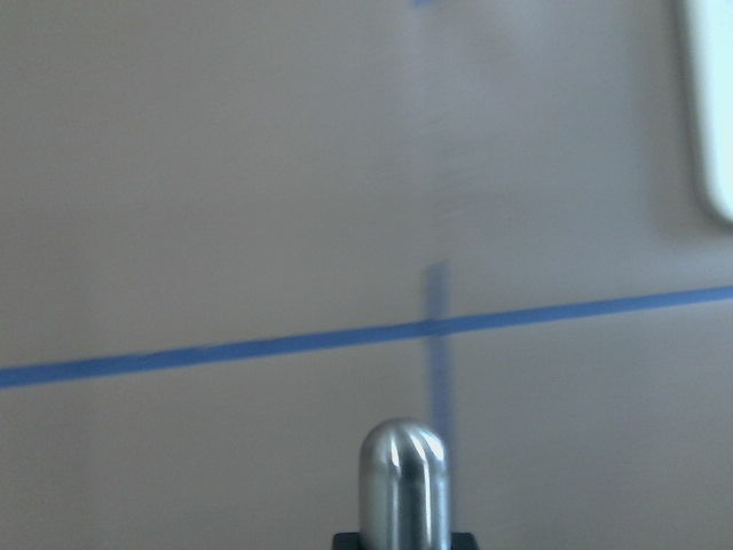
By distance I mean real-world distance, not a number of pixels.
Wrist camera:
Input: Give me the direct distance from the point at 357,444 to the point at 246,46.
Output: 255 millimeters.
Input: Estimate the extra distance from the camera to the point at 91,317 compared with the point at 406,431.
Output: 133 millimeters.
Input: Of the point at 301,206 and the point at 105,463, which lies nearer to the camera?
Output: The point at 105,463.
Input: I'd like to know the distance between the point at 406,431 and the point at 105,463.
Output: 202 millimeters.
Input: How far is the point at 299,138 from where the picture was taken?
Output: 336 millimeters.
